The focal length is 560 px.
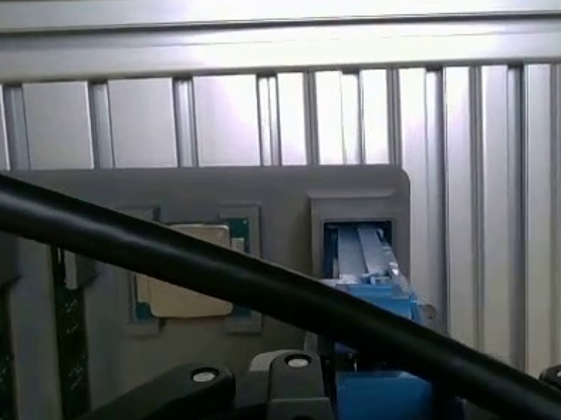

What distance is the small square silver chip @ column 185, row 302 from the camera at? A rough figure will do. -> Somewhere near 26 cm.
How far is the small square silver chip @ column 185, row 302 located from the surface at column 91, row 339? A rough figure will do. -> Roughly 5 cm in a straight line.
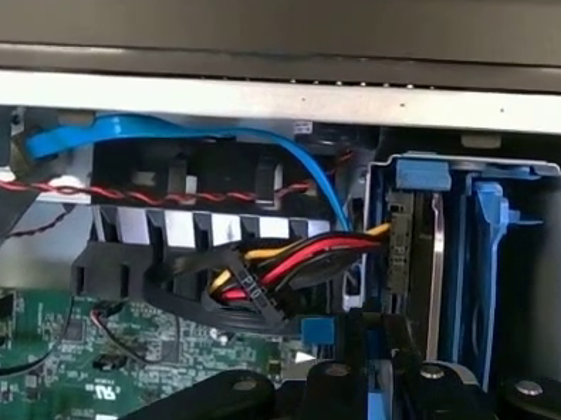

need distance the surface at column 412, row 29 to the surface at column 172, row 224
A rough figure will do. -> Just about 14 cm.
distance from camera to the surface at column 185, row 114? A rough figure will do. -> It's 17 cm away.
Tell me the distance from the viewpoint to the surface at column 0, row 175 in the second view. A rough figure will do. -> Maybe 19 cm.
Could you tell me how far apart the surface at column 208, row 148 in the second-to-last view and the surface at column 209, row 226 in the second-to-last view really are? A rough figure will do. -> Just about 4 cm.
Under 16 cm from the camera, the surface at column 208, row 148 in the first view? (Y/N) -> N
